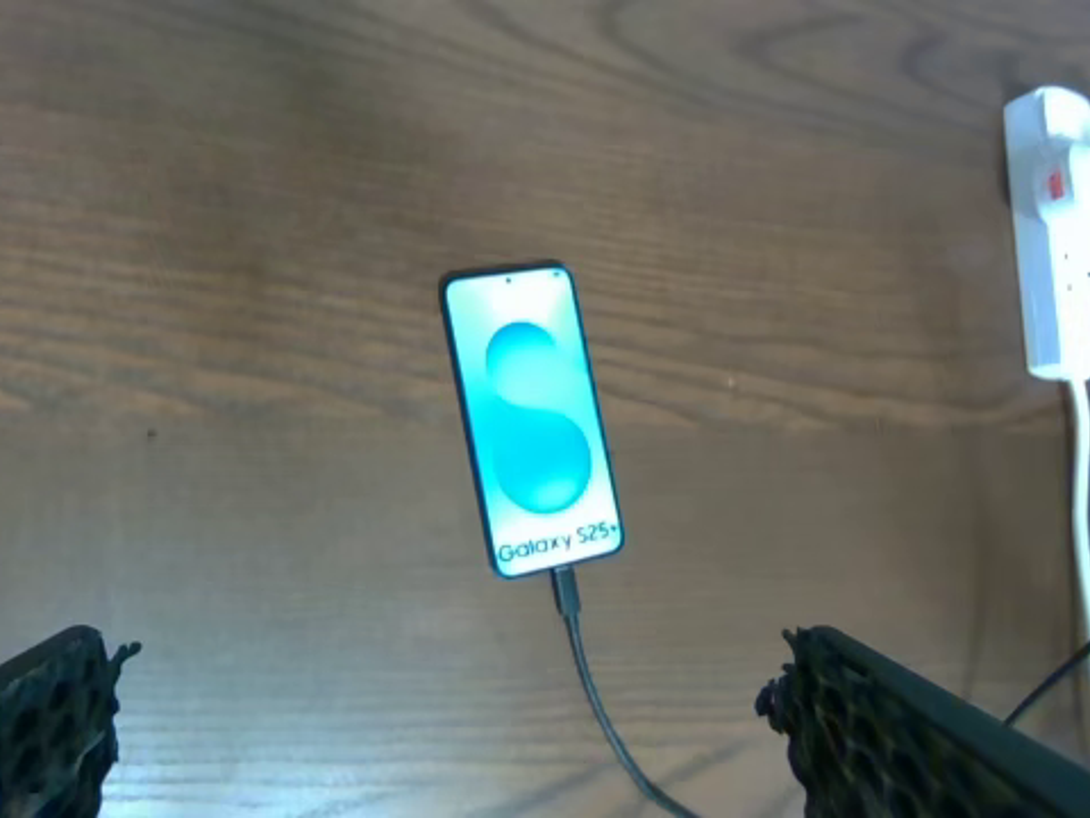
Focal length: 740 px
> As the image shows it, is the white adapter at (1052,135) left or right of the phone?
right
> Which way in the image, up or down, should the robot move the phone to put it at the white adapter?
up
